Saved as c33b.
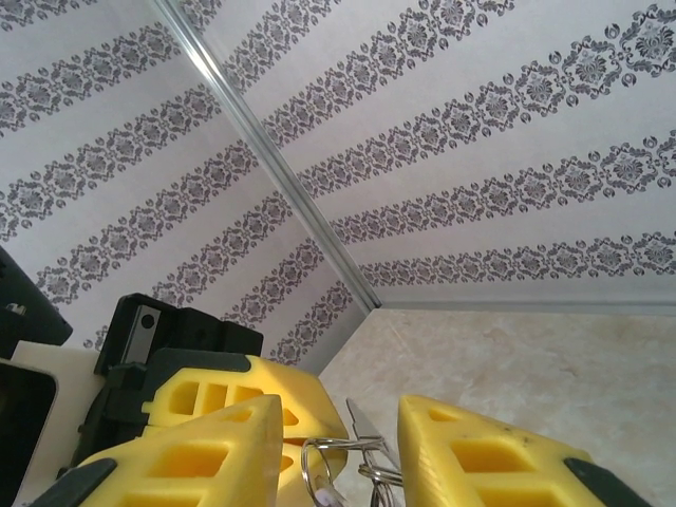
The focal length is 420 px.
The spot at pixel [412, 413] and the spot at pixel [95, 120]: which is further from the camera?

Probably the spot at pixel [95, 120].

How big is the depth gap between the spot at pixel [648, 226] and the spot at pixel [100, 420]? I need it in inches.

Estimated 15.5 in.

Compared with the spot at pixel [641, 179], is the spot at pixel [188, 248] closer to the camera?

no

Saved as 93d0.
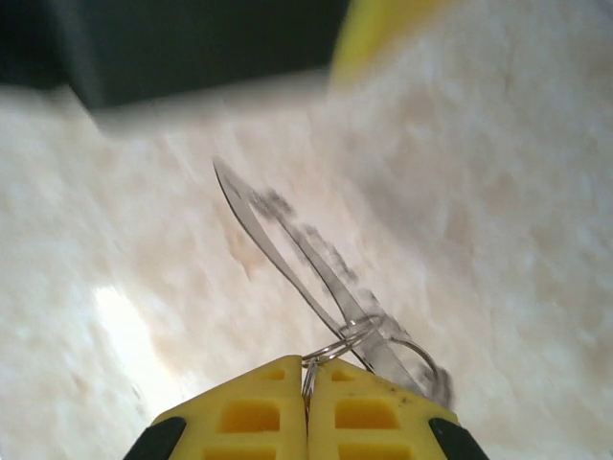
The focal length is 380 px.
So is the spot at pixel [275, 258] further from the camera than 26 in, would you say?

no

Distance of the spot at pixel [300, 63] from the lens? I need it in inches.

Looks like 1.9 in.

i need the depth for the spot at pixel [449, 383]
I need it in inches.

I'd say 12.8 in.

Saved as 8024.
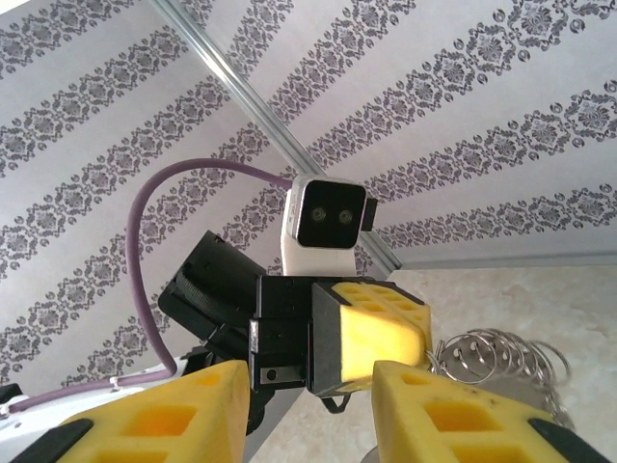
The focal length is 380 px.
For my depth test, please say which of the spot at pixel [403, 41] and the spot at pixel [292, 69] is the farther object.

The spot at pixel [292, 69], by depth.

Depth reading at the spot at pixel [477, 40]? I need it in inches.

That's 18.7 in.

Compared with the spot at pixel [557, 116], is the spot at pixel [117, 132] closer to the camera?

no

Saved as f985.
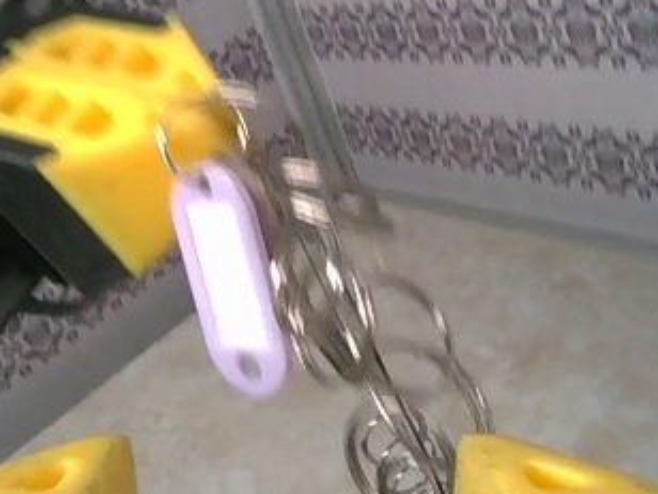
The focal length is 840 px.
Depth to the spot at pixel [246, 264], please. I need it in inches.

6.4 in from the camera.

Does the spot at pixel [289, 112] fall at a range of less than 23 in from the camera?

no

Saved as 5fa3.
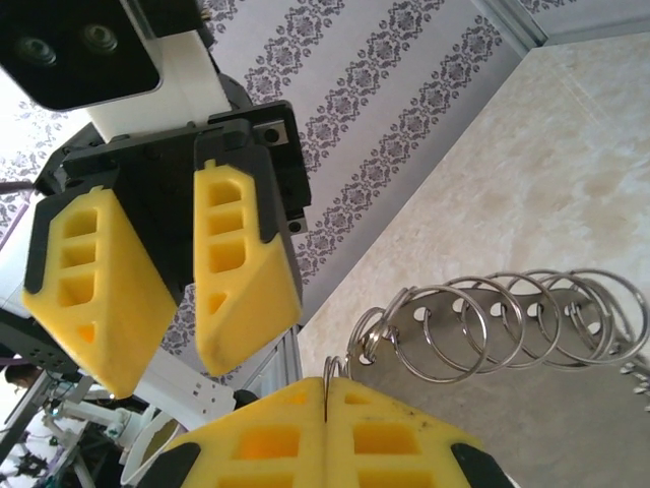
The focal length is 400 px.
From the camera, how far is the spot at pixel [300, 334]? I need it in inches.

Depth: 33.1 in.

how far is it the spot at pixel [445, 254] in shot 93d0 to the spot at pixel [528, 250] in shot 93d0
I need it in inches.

I get 3.0 in.

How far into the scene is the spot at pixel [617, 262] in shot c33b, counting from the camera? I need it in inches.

About 23.4 in.

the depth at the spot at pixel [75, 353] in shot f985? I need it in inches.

Approximately 36.5 in.

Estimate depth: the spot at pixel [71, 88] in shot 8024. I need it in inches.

Roughly 28.9 in.

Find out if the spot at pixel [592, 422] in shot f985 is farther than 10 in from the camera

yes

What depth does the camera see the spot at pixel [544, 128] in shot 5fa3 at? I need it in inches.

Somewhere near 21.7 in.

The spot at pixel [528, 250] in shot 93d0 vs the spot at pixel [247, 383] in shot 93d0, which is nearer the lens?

Closer: the spot at pixel [247, 383] in shot 93d0

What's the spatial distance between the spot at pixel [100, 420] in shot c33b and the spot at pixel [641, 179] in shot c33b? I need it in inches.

Somewhere around 23.8 in.

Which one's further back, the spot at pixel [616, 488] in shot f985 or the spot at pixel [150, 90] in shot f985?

Farther: the spot at pixel [150, 90] in shot f985

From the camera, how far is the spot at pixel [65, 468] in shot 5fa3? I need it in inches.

About 121.6 in from the camera.

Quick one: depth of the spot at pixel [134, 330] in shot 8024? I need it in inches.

Its depth is about 29.4 in.

